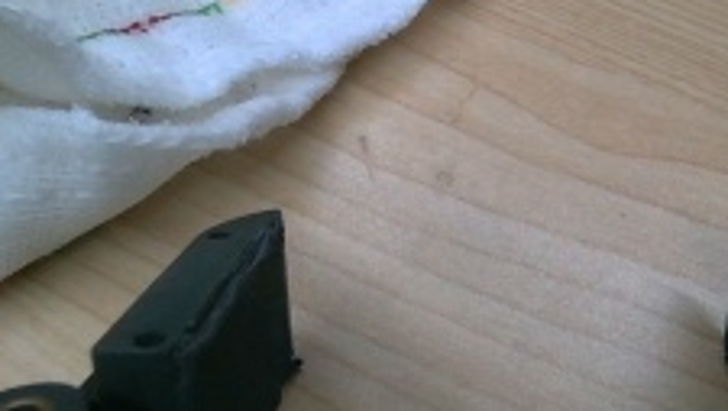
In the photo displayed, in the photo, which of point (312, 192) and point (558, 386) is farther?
point (312, 192)

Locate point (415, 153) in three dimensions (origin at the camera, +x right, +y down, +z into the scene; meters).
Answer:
(0.009, -0.009, 0.124)

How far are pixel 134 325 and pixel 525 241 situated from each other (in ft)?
0.215

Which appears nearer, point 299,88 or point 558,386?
point 558,386

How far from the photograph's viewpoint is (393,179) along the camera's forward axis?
0.121m

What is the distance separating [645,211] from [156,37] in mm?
90

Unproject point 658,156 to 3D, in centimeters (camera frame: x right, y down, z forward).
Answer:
(5.2, -0.9, 11.8)

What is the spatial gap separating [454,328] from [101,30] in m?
0.081

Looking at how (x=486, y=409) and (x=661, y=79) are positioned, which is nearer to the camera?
(x=486, y=409)

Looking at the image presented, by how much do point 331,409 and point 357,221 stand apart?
3.1cm

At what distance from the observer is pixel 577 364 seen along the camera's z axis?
10.2cm

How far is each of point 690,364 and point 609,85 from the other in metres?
0.054

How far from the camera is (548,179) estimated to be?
0.118m

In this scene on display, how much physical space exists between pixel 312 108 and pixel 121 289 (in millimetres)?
45

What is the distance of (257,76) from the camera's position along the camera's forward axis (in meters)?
0.125

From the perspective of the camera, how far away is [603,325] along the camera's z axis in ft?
0.342

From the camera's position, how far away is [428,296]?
0.110 meters

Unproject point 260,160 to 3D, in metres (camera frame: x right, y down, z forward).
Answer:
(-0.018, -0.008, 0.126)

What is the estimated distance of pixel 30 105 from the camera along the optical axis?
112 millimetres

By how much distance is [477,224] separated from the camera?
0.115m

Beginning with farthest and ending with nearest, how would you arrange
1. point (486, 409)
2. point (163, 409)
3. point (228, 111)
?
point (228, 111)
point (486, 409)
point (163, 409)

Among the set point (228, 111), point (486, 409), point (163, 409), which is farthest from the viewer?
point (228, 111)

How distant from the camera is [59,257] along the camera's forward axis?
0.395 feet
